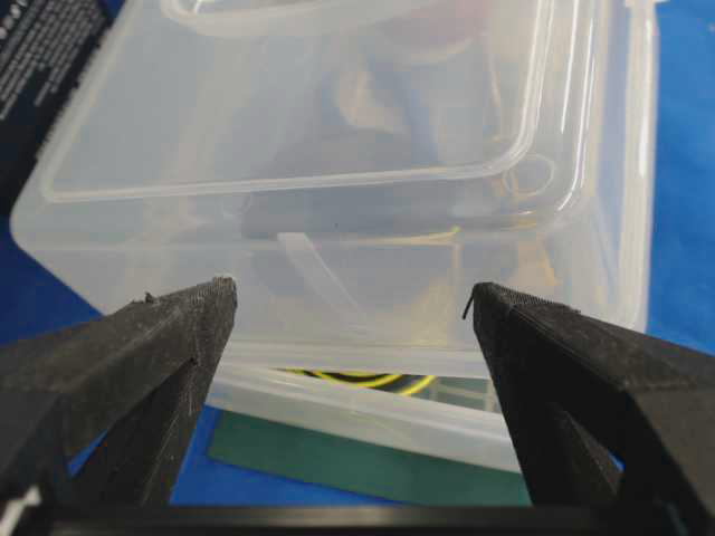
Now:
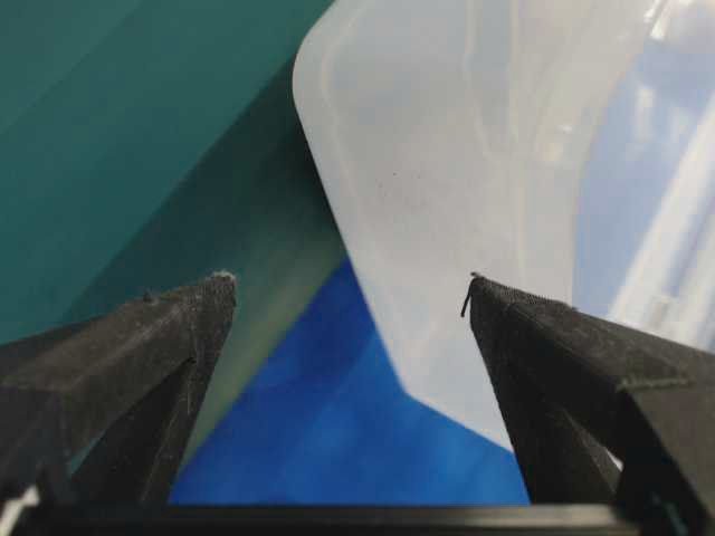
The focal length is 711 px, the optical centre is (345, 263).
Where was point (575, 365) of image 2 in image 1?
on the gripper
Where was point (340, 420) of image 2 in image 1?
out of view
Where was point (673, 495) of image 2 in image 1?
on the gripper
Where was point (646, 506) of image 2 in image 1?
on the gripper
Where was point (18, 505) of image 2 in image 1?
on the gripper
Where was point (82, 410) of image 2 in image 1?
on the gripper
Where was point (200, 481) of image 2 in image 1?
out of view
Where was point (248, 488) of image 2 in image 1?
out of view
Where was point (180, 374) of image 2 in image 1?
on the gripper
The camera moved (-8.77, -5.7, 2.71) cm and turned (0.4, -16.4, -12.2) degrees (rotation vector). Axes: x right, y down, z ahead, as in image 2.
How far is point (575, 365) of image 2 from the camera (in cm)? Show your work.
In image 1: it moves with the camera, so can't triangulate
Depth by eye ≈ 10.5 cm
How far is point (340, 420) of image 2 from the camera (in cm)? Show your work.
In image 1: out of view, so can't triangulate
Depth by eye ≈ 33.7 cm
